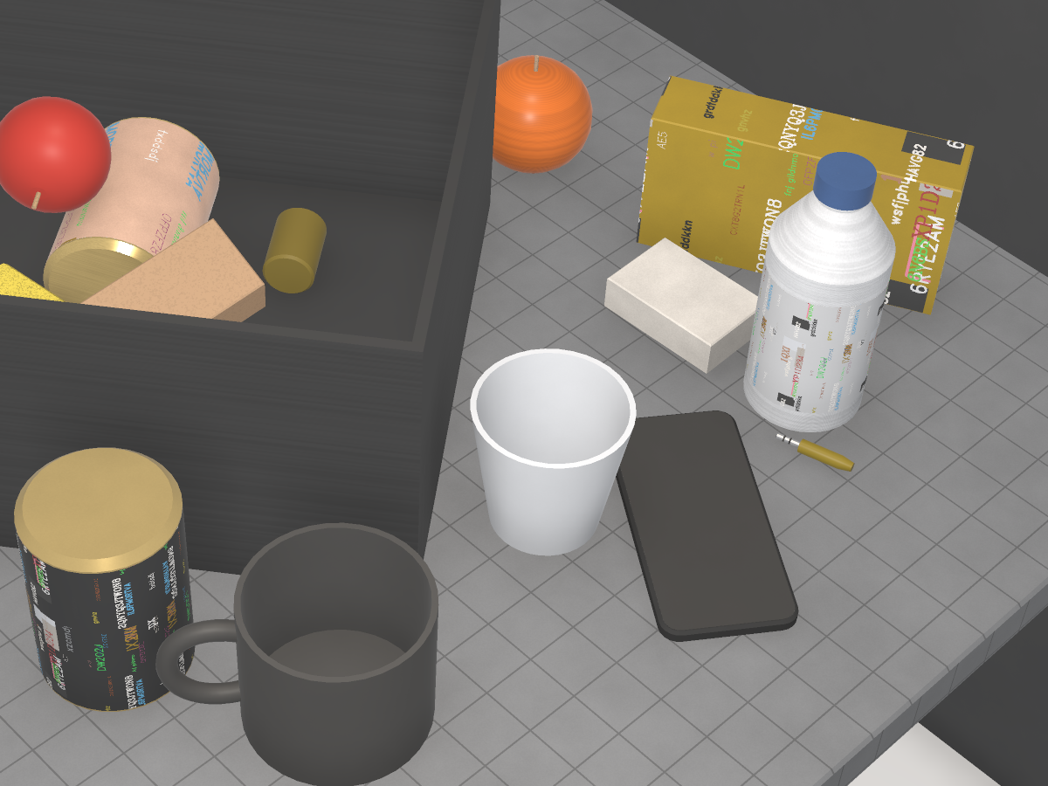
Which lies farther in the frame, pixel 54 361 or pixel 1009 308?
pixel 1009 308

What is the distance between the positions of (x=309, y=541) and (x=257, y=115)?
0.341m

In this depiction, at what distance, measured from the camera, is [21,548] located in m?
0.967

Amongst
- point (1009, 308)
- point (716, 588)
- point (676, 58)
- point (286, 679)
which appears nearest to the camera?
point (286, 679)

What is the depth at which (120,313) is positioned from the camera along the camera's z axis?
3.185 feet

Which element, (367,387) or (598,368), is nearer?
(367,387)

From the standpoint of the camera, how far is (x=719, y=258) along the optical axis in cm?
126.6

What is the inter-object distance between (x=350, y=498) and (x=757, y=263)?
33.4 cm

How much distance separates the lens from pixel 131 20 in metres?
1.221

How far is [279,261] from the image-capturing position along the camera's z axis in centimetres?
121.0

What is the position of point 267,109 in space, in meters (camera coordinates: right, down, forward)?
(-0.147, -0.162, 1.255)

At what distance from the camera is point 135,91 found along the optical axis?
4.122ft

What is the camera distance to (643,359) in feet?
3.971

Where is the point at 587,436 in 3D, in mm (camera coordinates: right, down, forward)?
(32, 22, 1119)

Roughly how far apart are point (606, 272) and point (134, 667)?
1.288ft

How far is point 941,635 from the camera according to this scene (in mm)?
1085

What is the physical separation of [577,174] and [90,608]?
0.474 meters

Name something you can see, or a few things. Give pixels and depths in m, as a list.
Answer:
- bottle (820,300): 1.110 m
- box (683,304): 1.210 m
